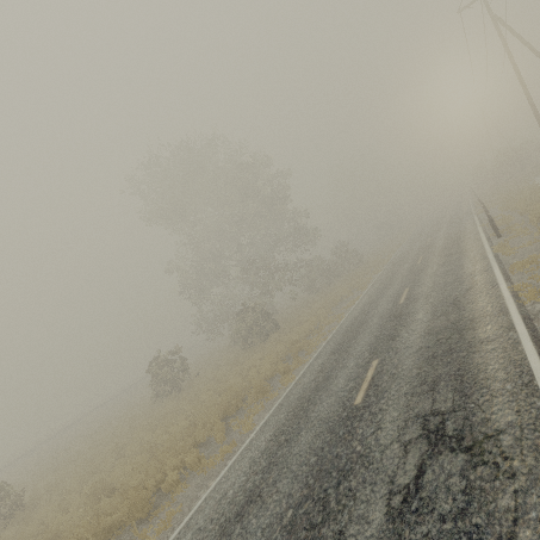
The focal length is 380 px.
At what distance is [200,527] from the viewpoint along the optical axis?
7309 mm

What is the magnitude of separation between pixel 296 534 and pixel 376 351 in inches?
251

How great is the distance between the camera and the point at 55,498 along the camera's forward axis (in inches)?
658

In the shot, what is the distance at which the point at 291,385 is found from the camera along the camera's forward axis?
13.0 meters

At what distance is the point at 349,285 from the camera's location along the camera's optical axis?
30241 mm

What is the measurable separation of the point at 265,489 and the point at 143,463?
8.32 m

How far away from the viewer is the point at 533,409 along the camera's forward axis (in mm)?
5091

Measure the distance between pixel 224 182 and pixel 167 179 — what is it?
16.1 feet

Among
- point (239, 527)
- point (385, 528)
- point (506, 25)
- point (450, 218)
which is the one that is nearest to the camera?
point (385, 528)

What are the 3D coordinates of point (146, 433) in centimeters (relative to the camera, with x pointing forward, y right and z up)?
(1738, -539, -726)

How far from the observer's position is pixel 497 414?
17.7ft

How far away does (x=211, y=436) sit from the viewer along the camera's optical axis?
13096mm

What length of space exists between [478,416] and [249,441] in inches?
251

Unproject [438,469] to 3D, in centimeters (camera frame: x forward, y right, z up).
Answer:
(500, 232, -273)

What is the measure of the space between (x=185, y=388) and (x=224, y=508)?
747 inches

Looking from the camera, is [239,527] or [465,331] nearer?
[239,527]

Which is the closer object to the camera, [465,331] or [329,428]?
[329,428]

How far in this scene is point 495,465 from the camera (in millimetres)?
4514

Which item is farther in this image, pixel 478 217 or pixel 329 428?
pixel 478 217

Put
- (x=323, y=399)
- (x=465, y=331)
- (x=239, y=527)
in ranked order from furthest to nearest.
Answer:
(x=323, y=399), (x=465, y=331), (x=239, y=527)

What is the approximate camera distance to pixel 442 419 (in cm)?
601
